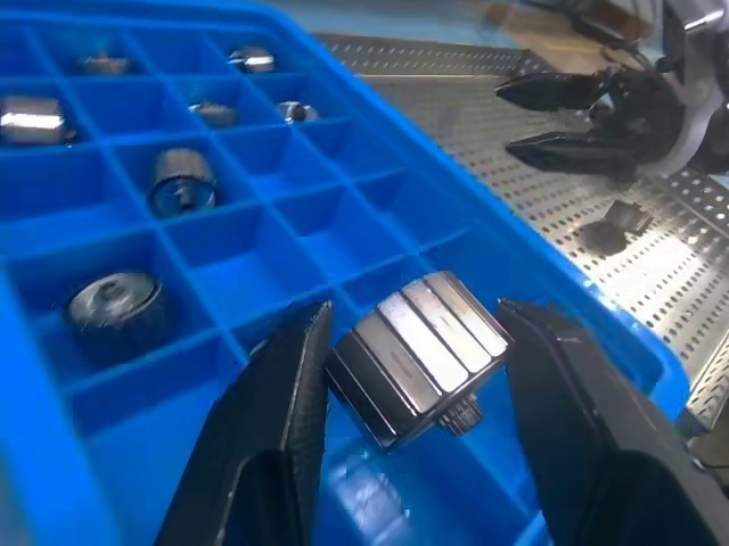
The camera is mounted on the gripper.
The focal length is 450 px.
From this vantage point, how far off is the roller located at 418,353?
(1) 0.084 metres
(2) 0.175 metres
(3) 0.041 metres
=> 1
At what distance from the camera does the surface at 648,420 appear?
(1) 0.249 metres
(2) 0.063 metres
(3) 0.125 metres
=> 2
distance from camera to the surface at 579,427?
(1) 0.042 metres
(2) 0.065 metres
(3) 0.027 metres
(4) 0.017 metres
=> 2
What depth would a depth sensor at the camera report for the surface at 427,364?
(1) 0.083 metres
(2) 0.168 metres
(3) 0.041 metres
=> 1
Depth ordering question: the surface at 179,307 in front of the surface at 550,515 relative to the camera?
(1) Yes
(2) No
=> 2
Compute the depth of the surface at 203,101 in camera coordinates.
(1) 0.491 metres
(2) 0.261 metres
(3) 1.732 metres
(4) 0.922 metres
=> 2
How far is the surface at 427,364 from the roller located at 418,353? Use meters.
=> 0.003 metres
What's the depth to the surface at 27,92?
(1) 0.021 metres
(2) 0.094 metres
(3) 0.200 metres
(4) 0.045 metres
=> 3
